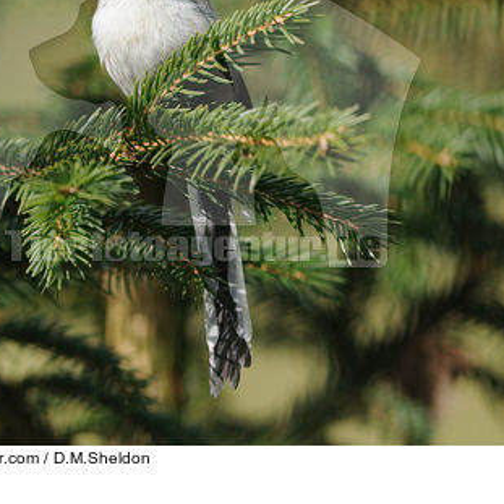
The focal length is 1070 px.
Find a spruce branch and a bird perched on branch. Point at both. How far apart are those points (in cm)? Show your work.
Spruce branch: pixel (221, 51), depth ≈ 29.4 cm
Bird perched on branch: pixel (136, 51), depth ≈ 31.5 cm
Offset across the image ≈ 2.3 cm
Depth offset = 31.5 - 29.4 = 2.1 cm
Total distance = √(offset across the image² + depth offset²) = √(2.3² + 2.1²) = 3.1 cm
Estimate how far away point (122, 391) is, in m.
0.41
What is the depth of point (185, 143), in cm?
30.1
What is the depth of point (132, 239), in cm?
32.7
